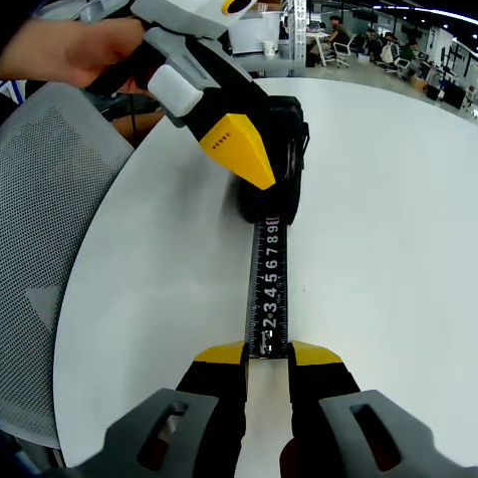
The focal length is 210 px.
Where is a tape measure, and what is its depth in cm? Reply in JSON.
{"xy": [268, 271], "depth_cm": 13.6}
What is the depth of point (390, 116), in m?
0.274
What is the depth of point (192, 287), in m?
0.147
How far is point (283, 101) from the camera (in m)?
0.129
